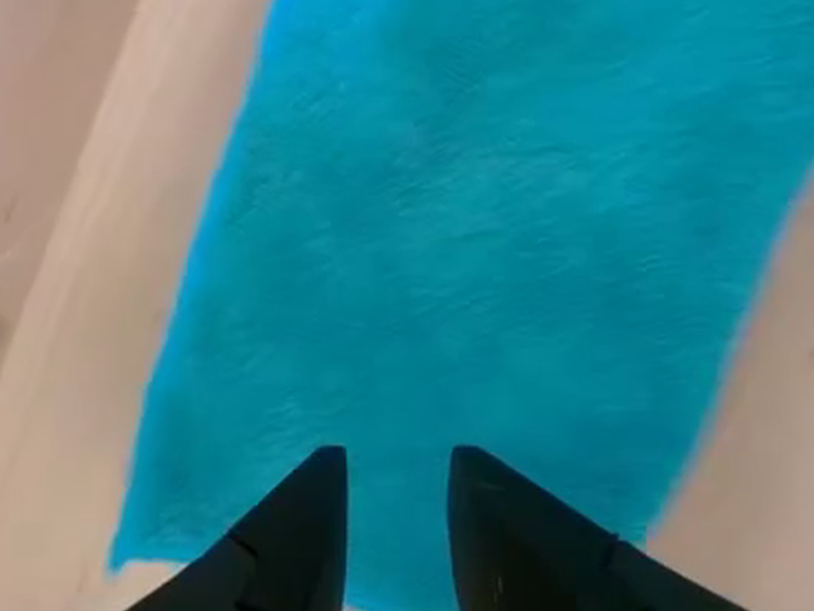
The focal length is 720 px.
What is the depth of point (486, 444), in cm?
19.2
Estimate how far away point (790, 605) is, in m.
0.187
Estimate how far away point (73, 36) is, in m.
0.196
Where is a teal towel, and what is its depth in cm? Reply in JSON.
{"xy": [528, 142], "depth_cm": 18.2}
